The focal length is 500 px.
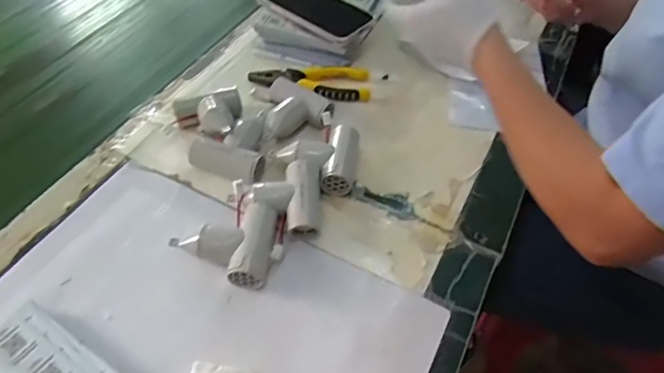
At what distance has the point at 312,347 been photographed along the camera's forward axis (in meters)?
0.430

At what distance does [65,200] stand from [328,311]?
29.5 centimetres

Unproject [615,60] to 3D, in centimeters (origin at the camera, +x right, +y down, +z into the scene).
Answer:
(30.5, -13.5, 53.7)

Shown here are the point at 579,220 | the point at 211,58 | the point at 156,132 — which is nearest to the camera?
the point at 579,220

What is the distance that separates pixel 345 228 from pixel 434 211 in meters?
0.097

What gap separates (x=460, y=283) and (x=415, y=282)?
1.72 inches

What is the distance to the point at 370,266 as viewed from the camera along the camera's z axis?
48.0 cm

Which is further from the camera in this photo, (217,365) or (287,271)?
(287,271)

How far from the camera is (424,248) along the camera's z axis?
1.616 feet

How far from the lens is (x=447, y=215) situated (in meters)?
0.518

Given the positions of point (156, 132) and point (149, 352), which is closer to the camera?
point (149, 352)

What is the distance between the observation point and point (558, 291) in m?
0.616

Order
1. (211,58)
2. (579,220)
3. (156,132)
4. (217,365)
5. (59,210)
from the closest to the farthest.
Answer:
(217,365), (579,220), (59,210), (156,132), (211,58)

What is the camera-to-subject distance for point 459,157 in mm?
572

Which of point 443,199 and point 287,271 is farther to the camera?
point 443,199

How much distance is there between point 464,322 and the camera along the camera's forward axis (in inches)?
17.73

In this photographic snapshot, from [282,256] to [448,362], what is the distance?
0.176m

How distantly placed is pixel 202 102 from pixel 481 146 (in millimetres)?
328

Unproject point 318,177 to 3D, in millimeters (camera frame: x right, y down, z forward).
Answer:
(-14, -10, 514)

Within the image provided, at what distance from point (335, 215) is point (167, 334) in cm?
19.3

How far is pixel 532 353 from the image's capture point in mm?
984

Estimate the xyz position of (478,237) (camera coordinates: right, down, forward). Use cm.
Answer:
(14.8, 5.2, 50.5)

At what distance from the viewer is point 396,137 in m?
0.584
